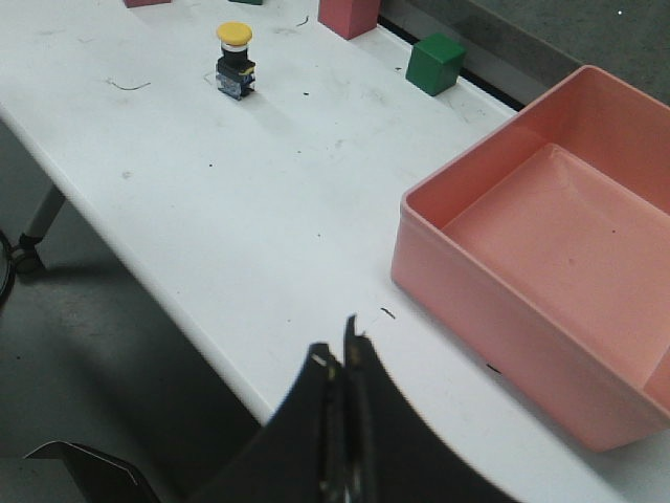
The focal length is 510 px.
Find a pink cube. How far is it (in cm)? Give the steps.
Pixel: (350, 18)
Edges: (318, 19), (376, 19)
Apparent size = 376 − 318 = 58 px
Physical size ≈ 7.9 cm
Depth = focal length × physical size / apparent size = 510 × 7.9 / 58 = 69.5 cm
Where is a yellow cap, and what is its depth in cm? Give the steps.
Pixel: (233, 34)
Edges: (217, 34), (251, 34)
Apparent size = 251 − 217 = 34 px
Physical size ≈ 3.6 cm
Depth = focal length × physical size / apparent size = 510 × 3.6 / 34 = 54.0 cm
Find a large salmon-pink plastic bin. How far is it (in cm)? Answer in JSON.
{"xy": [534, 243], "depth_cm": 51.2}
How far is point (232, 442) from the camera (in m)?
1.064
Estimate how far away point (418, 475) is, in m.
0.065
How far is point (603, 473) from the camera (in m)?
0.386
